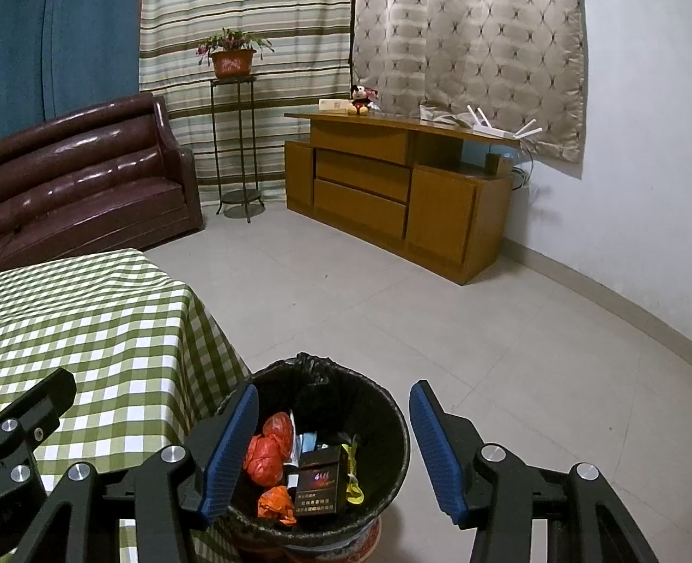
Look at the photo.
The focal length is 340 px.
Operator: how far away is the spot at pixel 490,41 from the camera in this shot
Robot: 1.21 m
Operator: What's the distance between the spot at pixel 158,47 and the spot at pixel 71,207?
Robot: 1.23 m
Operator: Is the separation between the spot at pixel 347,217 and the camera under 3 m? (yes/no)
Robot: yes
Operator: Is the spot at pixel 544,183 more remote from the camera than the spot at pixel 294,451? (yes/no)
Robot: yes
